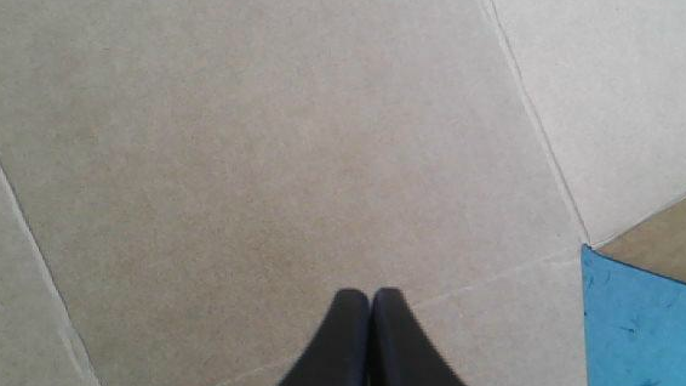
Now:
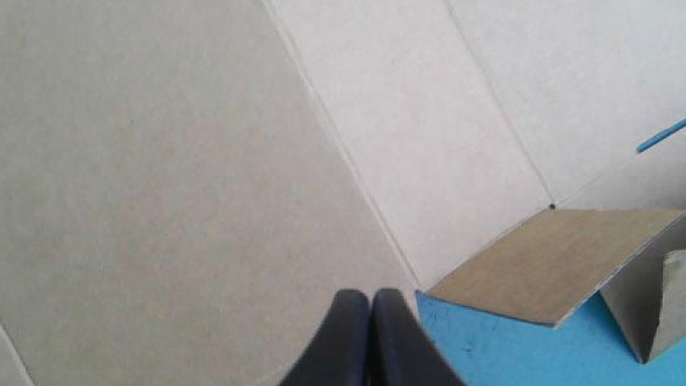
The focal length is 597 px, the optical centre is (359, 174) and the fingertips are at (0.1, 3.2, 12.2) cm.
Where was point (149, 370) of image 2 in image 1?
[209, 299]
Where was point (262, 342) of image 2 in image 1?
[358, 284]
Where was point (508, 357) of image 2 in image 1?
[684, 345]
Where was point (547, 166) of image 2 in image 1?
out of view
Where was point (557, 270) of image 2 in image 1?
out of view
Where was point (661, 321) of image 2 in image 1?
out of view
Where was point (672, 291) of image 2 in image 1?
out of view
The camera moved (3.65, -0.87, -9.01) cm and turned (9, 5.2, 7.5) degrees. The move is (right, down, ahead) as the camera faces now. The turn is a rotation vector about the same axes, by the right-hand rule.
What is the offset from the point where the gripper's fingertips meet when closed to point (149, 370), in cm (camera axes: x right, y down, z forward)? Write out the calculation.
Same point in image 1: (209, 299)
Lens distortion: small
Corrected for the turn = (209, 299) rotated by (-9, -5.2, -7.5) degrees = (166, 430)
Shift in y = 430 - 370 = 60 px
Pixels from centre = 430 - 174 = 256 px
Depth = (focal length × move down - pixels from centre × move ahead) / shift = (597 × (-0.87) - 256 × (-9.01)) / 60 = (-519.39 - (-2306.56)) / 60 = 1787.17 / 60 = 29.8 cm
Right of the camera = (x - centre x) × depth / focal length = (149 - 359) × 29.8 / 597 = -10.5 cm
Down from the camera = (y - centre y) × depth / focal length = (370 - 174) × 29.8 / 597 = 9.8 cm
Offset = (right, down, depth) - fingertips = (-10.5, 9.8, 29.8) - (0.1, 3.2, 12.2) = (-10.6, 6.6, 17.6) cm
Would closing now pinch that exact spot? no
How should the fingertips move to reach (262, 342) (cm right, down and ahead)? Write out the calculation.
Same point in image 1: (358, 284)
Lens distortion: small
Corrected for the turn = (358, 284) rotated by (-9, -5.2, -7.5) degrees = (324, 388)
Shift in x = 324 - 262 = 62 px
Pixels from centre = 324 - 359 = -35 px
Depth = (focal length × move right - pixels from centre × move ahead) / shift = (597 × 3.65 - (-35) × (-9.01)) / 62 = (2179.05 - 315.35) / 62 = 1863.7 / 62 = 30.1 cm
Right of the camera = (x - centre x) × depth / focal length = (262 - 359) × 30.1 / 597 = -4.9 cm
Down from the camera = (y - centre y) × depth / focal length = (342 - 174) × 30.1 / 597 = 8.5 cm
Offset = (right, down, depth) - fingertips = (-4.9, 8.5, 30.1) - (0.1, 3.2, 12.2) = (-5.0, 5.3, 17.9) cm
Would closing now pinch that exact spot? no
